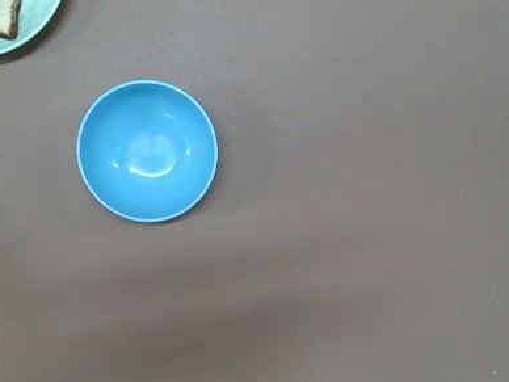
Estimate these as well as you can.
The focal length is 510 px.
Q1. Which way should the small round blue bowl near x=147, y=148 be pushed to move it toward the nearest side edge of the photo, right or left?
[a] left
[b] right
A1. a

Q2. Pulling the small round blue bowl near x=147, y=148 toward the side edge of the photo it's farthest from: left or right?
[a] right
[b] left
A2. a

